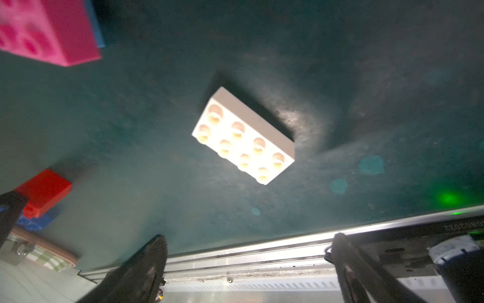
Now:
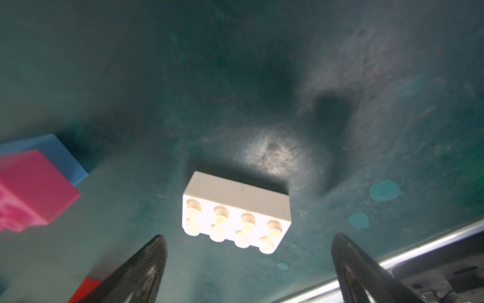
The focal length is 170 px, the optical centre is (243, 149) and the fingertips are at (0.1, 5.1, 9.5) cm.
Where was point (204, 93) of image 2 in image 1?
[270, 4]
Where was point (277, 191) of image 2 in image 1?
[286, 135]
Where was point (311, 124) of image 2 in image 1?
[346, 80]
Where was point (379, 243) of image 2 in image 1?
[344, 212]
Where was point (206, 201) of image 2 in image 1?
[230, 113]
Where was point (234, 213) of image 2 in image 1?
[248, 135]
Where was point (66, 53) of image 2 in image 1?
out of view
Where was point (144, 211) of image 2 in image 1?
[148, 112]
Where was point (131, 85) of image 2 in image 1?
out of view
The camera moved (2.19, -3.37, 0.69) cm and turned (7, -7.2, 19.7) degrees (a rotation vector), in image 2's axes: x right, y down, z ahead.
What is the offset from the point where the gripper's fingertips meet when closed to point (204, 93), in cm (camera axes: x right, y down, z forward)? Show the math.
Match in image 1: (270, 4)
Lens distortion: small
Corrected for the turn = (270, 4) rotated by (-7, 7.2, -19.7) degrees = (245, 31)
Shift in y = 31 - 93 = -62 px
Pixels from centre = 31 - 149 = -118 px
Depth = (focal length × move down - pixels from centre × move ahead) / shift = (170 × (-3.37) - (-118) × 0.69) / (-62) = (-572.9 - (-81.42)) / (-62) = -491.48 / (-62) = 7.9 cm
Right of the camera ≈ -1.8 cm
Down from the camera ≈ -2.4 cm
Offset = (right, down, depth) - fingertips = (-1.8, -2.4, 7.9) - (0.1, 5.1, 9.5) = (-1.9, -7.5, -1.6) cm
If I closed now, would that point be between the fingertips? no
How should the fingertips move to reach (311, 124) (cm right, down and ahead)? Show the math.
Match in image 1: (346, 80)
Lens distortion: small
Corrected for the turn = (346, 80) rotated by (-7, 7.2, -19.7) degrees = (343, 64)
Shift in y = 64 - 124 = -60 px
Pixels from centre = 64 - 149 = -85 px
Depth = (focal length × move down - pixels from centre × move ahead) / shift = (170 × (-3.37) - (-85) × 0.69) / (-60) = (-572.9 - (-58.65)) / (-60) = -514.25 / (-60) = 8.6 cm
Right of the camera = (x - centre x) × depth / focal length = (311 - 243) × 8.6 / 170 = 3.4 cm
Down from the camera = (y - centre y) × depth / focal length = (124 - 149) × 8.6 / 170 = -1.3 cm
Offset = (right, down, depth) - fingertips = (3.4, -1.3, 8.6) - (0.1, 5.1, 9.5) = (3.3, -6.4, -0.9) cm
If I closed now, would that point be between the fingertips? no
